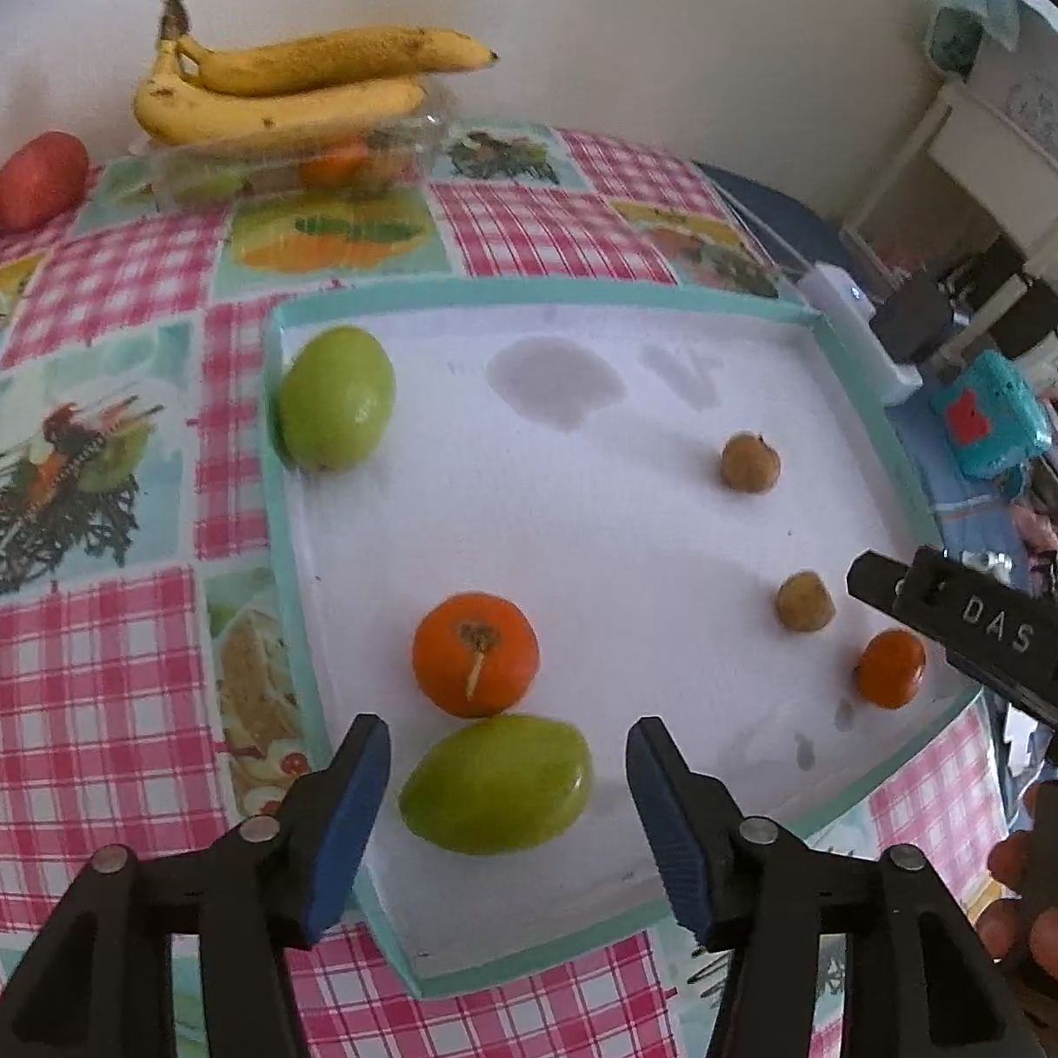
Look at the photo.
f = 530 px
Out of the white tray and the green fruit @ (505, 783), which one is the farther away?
white tray

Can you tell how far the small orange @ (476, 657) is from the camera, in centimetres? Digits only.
13.7

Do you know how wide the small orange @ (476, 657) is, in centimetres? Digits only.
3.4

